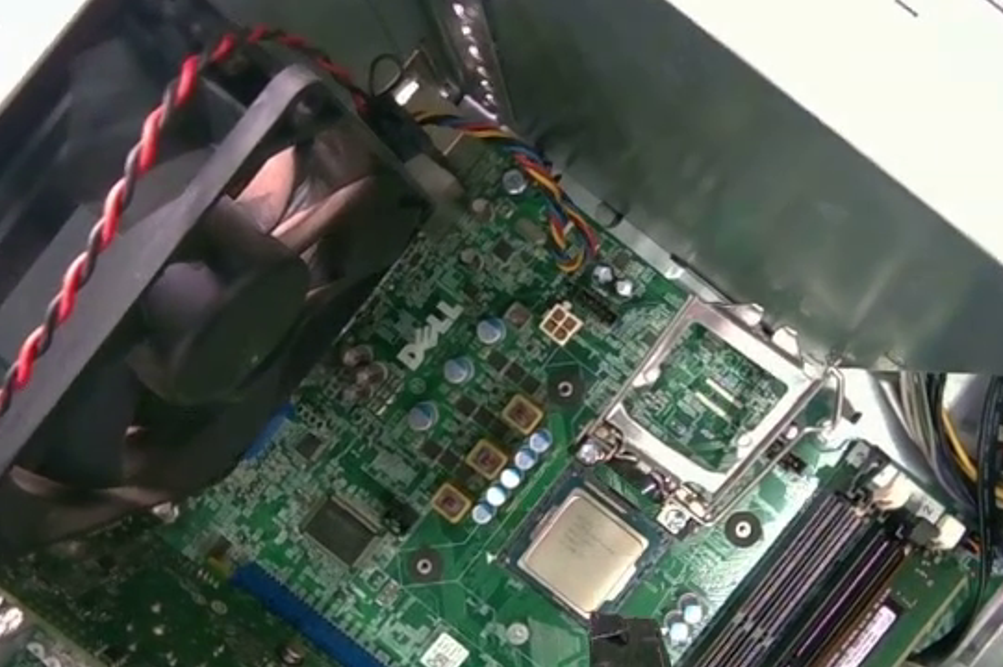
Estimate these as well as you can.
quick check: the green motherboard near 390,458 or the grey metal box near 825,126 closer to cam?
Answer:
grey metal box
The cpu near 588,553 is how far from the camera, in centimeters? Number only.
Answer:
23.9
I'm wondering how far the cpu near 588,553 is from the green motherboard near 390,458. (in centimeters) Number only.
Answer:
7.3
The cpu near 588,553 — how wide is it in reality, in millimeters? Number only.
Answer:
34
